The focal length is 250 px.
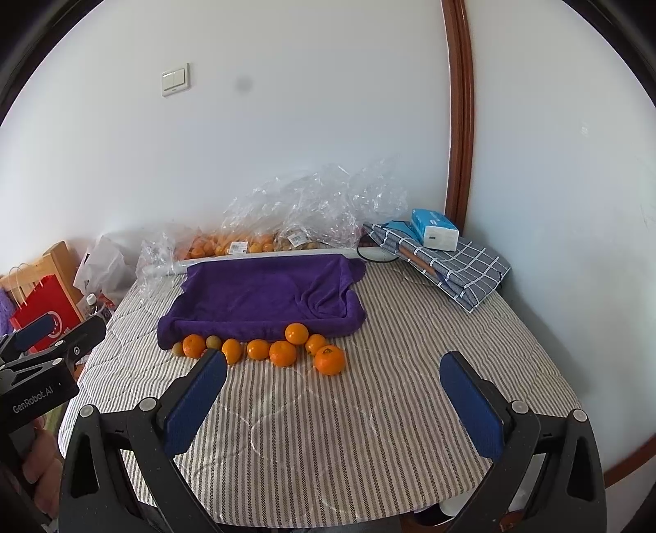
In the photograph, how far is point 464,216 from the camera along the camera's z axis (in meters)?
0.708

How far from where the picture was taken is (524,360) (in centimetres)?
32.1

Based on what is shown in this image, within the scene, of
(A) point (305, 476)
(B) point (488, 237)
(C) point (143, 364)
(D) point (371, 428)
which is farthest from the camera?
(B) point (488, 237)

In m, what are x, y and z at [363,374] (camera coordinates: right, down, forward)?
(0.044, 0.136, 0.338)

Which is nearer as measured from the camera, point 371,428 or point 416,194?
point 371,428

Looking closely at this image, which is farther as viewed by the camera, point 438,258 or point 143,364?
point 438,258

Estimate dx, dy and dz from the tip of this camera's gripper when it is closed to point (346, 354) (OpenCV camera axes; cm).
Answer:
(2.0, 7.8, 24.1)

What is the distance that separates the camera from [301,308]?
1.466ft

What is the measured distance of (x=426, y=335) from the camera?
1.297 ft

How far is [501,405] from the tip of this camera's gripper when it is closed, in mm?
86

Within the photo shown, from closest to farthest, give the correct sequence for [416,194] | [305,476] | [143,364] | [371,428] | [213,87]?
[305,476], [371,428], [143,364], [213,87], [416,194]

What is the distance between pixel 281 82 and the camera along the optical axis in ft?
1.616

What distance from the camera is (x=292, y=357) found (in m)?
0.347

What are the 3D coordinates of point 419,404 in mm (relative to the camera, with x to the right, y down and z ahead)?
(114, 166, 290)

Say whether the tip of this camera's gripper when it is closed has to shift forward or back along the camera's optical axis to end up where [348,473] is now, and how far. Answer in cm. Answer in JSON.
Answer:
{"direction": "forward", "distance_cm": 9.2}

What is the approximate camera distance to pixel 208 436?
0.251 m

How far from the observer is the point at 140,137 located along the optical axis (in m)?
0.485

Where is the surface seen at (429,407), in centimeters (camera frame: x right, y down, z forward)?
(12.6, 16.9, 28.5)

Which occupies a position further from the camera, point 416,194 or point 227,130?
point 416,194

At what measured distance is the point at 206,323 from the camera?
1.238ft

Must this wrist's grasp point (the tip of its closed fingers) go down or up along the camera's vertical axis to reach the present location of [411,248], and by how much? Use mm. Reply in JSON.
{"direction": "up", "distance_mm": 100}

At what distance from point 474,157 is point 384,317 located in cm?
55.6

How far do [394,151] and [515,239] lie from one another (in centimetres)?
40.1

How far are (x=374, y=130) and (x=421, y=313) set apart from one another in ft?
1.619

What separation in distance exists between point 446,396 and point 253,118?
0.722 m

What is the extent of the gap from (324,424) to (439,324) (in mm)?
258

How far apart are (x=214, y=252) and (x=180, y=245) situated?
4.04 inches
